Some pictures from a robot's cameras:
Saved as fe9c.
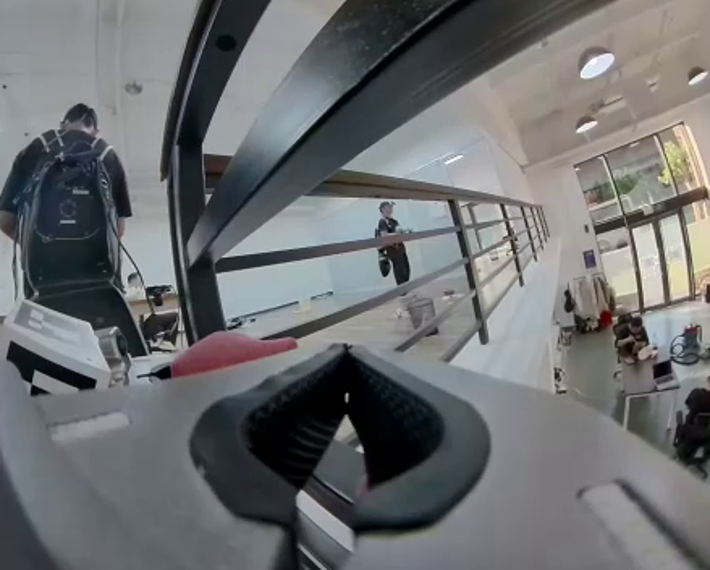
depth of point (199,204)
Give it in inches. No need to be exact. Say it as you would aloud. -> Eleven inches.
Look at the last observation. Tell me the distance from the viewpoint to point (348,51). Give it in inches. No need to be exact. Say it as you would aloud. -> Two inches.
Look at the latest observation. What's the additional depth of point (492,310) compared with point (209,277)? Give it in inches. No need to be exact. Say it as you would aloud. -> Forty-four inches.
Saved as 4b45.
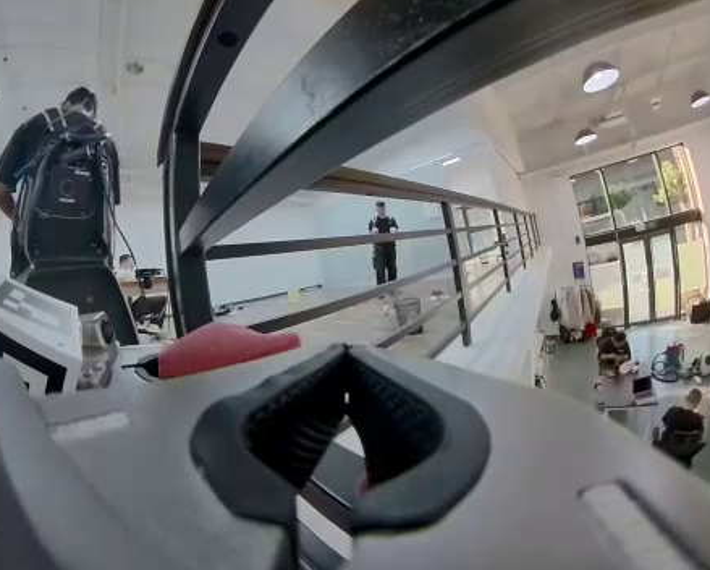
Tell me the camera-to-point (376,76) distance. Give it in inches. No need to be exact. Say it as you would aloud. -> Two inches.
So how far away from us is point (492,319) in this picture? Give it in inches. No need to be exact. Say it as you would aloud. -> Sixty-four inches.
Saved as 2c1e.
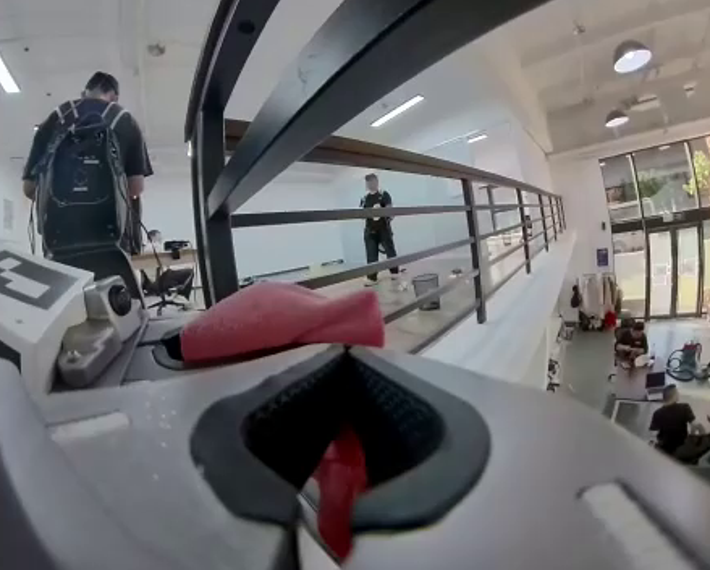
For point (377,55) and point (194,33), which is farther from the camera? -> Point (194,33).
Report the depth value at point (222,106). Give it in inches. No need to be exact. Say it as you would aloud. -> Eleven inches.
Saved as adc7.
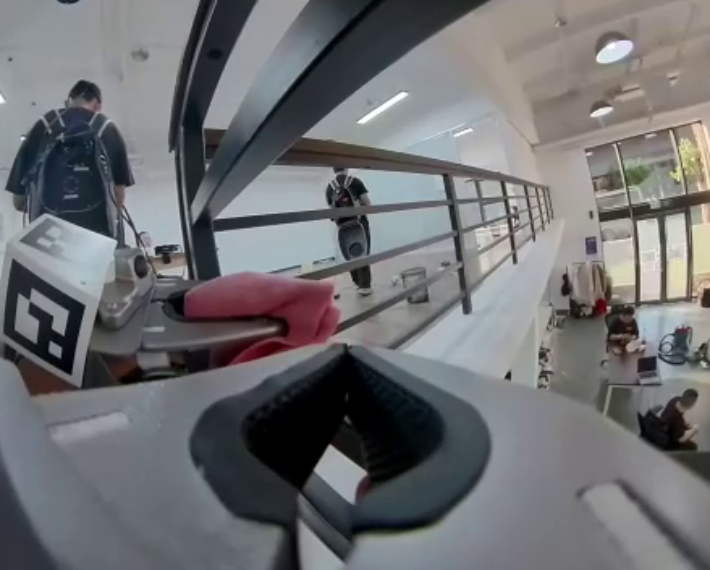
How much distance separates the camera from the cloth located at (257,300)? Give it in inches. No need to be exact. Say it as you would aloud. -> Seven inches.
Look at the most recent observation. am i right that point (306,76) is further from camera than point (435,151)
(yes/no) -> No.
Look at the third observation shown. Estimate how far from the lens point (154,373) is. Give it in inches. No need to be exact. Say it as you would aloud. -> Four inches.
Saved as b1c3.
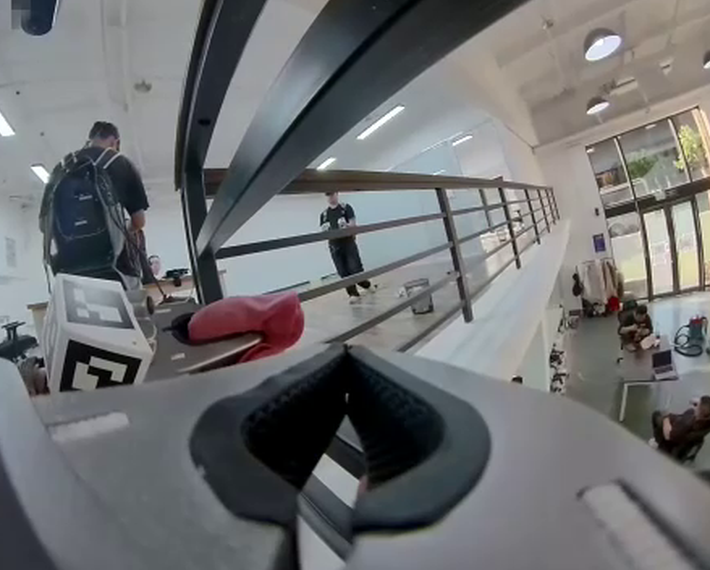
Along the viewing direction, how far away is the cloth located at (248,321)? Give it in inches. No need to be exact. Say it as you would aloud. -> Ten inches.
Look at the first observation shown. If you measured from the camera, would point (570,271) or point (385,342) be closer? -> Point (385,342).
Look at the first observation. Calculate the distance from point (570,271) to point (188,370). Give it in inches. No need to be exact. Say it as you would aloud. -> Two hundred ninety-two inches.
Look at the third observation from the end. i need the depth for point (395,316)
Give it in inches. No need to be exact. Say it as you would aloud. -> Thirty-three inches.
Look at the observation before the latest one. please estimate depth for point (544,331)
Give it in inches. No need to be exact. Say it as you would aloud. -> One hundred twenty inches.
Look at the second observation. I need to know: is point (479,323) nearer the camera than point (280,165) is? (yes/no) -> No.
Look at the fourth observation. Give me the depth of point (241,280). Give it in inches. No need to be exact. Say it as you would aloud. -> Seven inches.
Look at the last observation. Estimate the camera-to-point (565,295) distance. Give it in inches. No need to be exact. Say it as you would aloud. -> Two hundred thirteen inches.
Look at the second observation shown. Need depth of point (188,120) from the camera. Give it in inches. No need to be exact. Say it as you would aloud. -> Ten inches.
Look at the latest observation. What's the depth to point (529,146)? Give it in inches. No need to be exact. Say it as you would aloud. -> One hundred seventy-six inches.
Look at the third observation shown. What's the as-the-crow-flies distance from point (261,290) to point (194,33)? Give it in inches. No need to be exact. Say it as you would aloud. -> One hundred twenty inches.
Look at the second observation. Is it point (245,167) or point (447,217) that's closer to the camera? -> Point (245,167).
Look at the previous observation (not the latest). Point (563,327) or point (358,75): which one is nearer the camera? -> Point (358,75).
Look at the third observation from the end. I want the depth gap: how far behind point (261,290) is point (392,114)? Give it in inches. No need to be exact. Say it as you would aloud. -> One hundred thirty inches.
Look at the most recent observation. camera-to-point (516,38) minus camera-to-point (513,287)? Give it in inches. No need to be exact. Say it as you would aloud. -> Eleven inches.
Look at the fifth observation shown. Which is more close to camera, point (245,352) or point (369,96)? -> Point (369,96).
